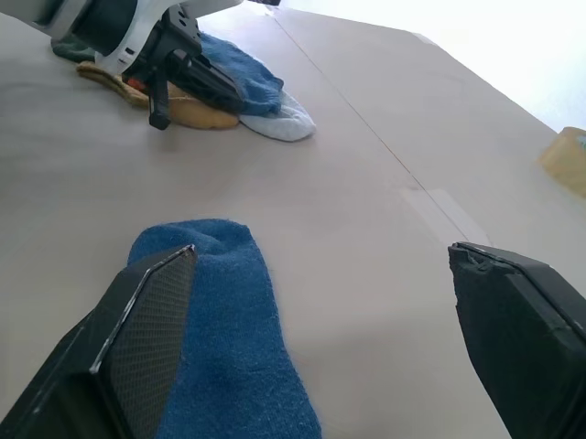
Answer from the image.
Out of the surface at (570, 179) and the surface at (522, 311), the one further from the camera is the surface at (570, 179).
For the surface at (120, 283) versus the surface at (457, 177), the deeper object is the surface at (457, 177).
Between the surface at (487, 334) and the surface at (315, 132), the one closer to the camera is the surface at (487, 334).
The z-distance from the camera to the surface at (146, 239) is 19.2 centimetres.
